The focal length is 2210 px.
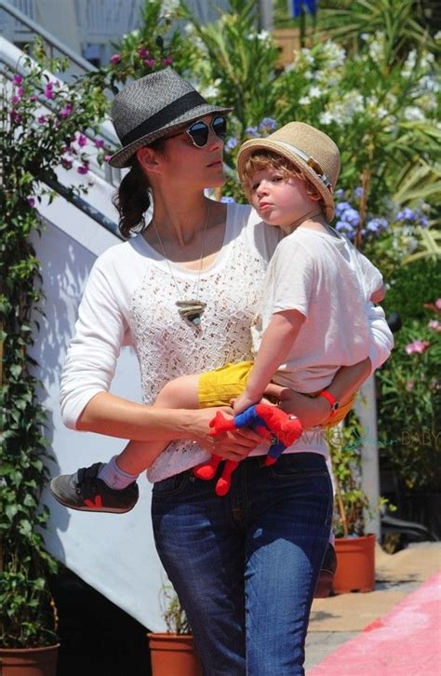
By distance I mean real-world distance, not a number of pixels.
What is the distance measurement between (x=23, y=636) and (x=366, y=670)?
1.45 metres

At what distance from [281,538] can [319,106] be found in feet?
40.4

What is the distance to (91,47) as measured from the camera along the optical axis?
19.8 metres

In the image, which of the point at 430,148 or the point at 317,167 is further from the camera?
the point at 430,148

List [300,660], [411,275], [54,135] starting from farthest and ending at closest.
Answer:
[411,275], [54,135], [300,660]

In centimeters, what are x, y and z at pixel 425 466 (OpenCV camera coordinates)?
(133, 84, 1438)

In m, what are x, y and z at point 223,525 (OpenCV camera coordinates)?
(0.01, 0.44, 5.14)

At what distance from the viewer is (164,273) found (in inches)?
210

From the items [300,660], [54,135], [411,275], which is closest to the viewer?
[300,660]

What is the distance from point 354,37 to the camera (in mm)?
29749

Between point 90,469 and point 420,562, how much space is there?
7.92 meters

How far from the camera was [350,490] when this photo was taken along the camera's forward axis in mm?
12647

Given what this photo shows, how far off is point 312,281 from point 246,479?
19.0 inches

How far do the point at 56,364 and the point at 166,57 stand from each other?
2.30 meters

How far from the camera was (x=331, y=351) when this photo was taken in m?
5.07

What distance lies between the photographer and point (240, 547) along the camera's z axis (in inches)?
205

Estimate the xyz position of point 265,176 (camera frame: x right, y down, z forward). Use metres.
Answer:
(0.11, -0.38, 5.26)

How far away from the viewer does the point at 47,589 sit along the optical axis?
949cm

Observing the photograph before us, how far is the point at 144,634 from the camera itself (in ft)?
40.2

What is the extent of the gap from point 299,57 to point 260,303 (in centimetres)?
1390

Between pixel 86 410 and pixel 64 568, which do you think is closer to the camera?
pixel 86 410

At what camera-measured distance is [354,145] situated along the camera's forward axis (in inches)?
658
